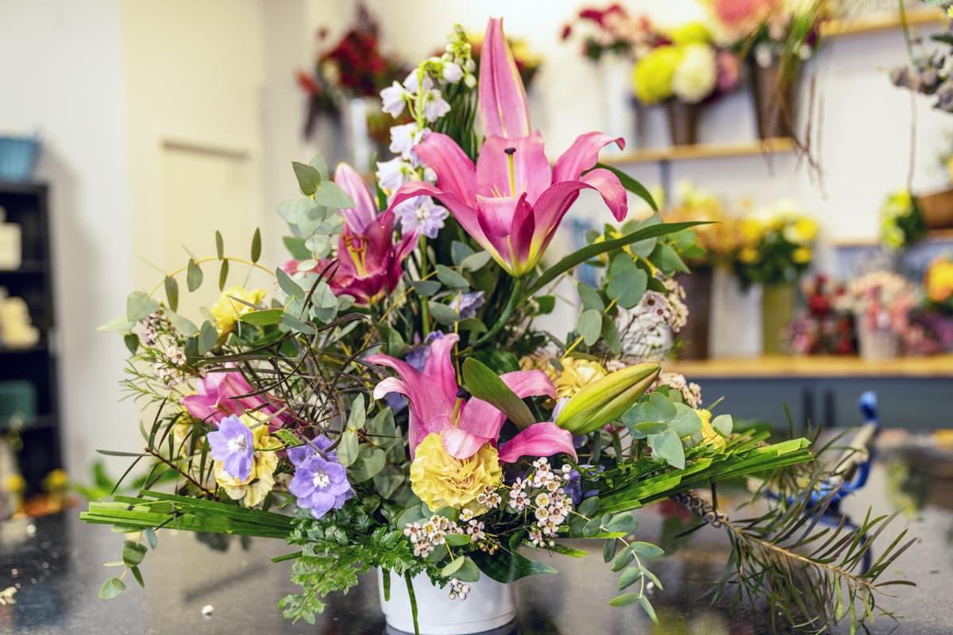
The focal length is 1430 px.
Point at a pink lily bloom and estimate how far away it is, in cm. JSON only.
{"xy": [513, 171], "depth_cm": 101.9}
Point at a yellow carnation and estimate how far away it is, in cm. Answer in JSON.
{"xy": [453, 475], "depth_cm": 93.9}
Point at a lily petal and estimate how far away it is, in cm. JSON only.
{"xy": [501, 87], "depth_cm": 104.9}
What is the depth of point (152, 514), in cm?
100.1
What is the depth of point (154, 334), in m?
1.05
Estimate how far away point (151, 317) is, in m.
1.05
